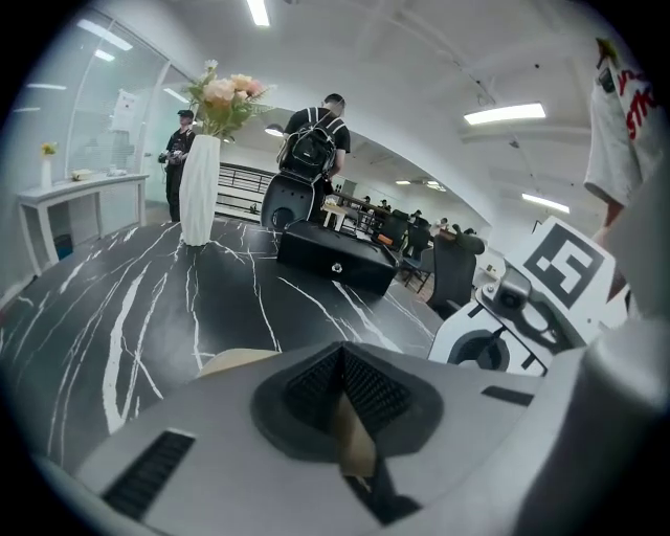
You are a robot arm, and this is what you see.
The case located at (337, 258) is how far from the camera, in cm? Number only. 31.6
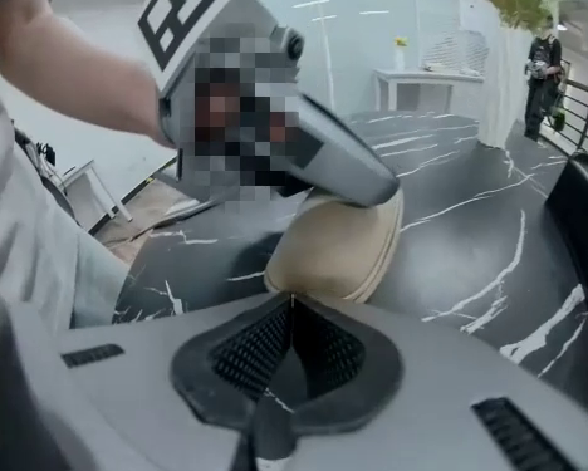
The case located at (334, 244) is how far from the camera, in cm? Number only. 11.5
